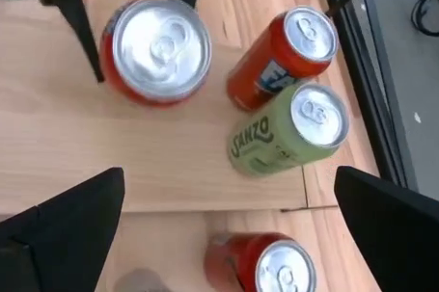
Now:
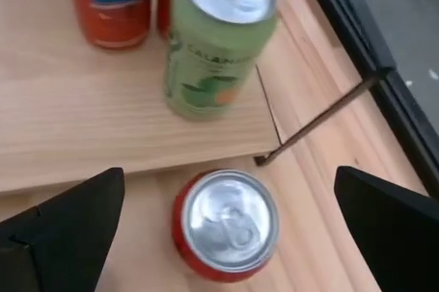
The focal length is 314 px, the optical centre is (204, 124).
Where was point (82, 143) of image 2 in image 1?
[160, 180]
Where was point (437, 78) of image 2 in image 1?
[420, 121]
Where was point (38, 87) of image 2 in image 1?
[129, 126]
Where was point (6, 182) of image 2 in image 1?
hidden
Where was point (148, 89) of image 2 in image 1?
[213, 141]
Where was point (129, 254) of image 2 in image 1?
[177, 269]
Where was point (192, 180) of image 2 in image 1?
[258, 241]
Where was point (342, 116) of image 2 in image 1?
hidden
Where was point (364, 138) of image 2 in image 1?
hidden
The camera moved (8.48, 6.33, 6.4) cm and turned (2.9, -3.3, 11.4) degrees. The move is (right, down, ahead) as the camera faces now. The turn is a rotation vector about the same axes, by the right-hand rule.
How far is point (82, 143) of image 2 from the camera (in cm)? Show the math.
Match in image 1: (160, 180)
Lens distortion: small
With the camera's turn undone = (160, 180) rotated by (-2.9, 3.3, -11.4) degrees = (191, 202)
Parallax in x = 191 − 82 = 109 px
Pixels from centre = 191 − 204 = -13 px
Depth = (focal length × move right − pixels from centre × move ahead) ÷ parallax = (314 × 8.48 − (-13) × 6.4) ÷ 109 = (2662.72 − (-83.2)) ÷ 109 = 2745.92 ÷ 109 = 25.2 cm
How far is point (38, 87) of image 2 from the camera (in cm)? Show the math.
Match in image 1: (129, 126)
Lens distortion: small
With the camera's turn undone = (129, 126) rotated by (-2.9, 3.3, -11.4) degrees = (151, 155)
Parallax in x = 151 − 38 = 113 px
Pixels from centre = 151 − 204 = -53 px
Depth = (focal length × move right − pixels from centre × move ahead) ÷ parallax = (314 × 8.48 − (-53) × 6.4) ÷ 113 = (2662.72 − (-339.2)) ÷ 113 = 3001.92 ÷ 113 = 26.6 cm
